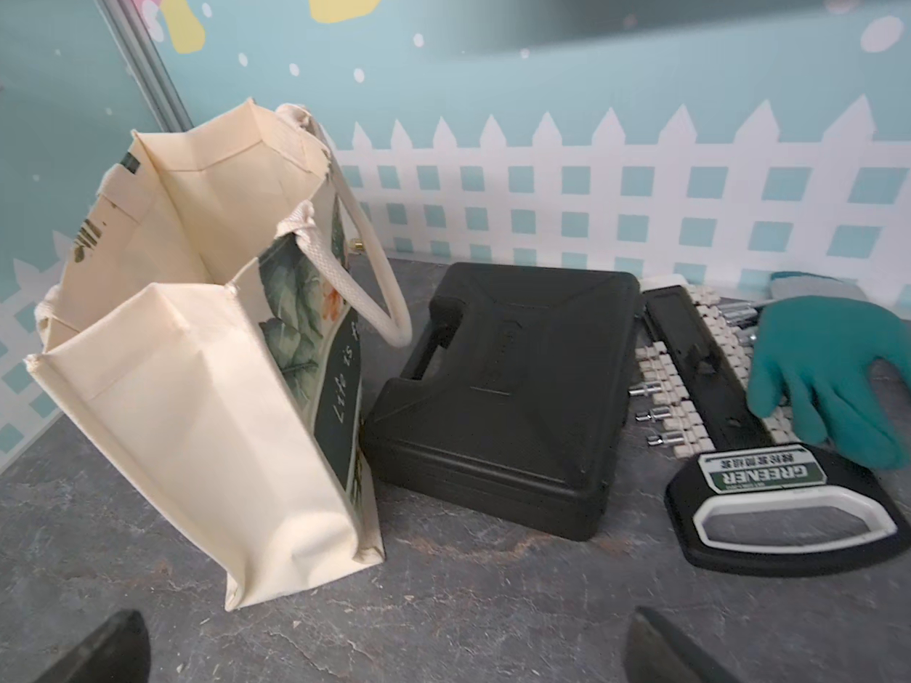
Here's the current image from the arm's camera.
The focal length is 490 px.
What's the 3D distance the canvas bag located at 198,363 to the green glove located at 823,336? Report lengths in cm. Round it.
47 cm
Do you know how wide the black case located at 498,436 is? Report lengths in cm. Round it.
19 cm
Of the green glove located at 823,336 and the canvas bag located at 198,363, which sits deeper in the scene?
the green glove
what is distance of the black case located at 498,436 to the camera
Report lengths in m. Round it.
0.36 m
